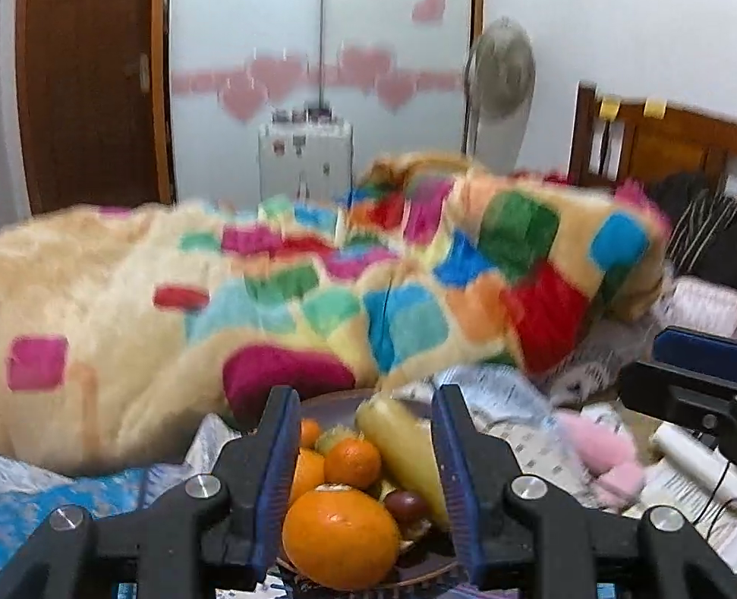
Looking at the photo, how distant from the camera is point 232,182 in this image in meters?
2.01

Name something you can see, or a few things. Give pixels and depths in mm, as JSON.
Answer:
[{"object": "banana", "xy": [404, 455], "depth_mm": 282}, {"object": "dark plate", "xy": [426, 578], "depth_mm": 243}, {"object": "dark small fruit", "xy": [404, 504], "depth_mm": 263}, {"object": "large orange", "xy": [338, 537], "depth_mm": 223}]

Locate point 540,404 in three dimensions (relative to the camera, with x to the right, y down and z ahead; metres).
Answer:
(0.206, 0.127, 0.526)

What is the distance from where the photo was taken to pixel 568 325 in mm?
642

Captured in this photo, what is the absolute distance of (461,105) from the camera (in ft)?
7.15

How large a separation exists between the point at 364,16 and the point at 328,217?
1321 mm

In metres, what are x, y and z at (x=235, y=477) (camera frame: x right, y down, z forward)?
(-0.027, 0.037, 0.088)

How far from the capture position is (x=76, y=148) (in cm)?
217.1

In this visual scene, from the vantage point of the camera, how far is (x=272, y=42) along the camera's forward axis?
1793 millimetres

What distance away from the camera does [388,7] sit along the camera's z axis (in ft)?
6.11

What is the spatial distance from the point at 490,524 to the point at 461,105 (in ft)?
7.80

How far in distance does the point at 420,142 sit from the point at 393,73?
369 mm

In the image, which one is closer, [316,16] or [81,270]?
[81,270]

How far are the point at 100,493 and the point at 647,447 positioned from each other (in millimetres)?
711

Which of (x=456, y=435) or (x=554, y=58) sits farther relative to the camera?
(x=554, y=58)

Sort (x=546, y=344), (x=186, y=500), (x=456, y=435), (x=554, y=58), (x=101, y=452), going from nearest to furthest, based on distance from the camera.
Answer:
(x=186, y=500) < (x=456, y=435) < (x=101, y=452) < (x=546, y=344) < (x=554, y=58)

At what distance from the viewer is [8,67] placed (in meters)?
1.78

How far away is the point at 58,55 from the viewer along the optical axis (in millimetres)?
1890
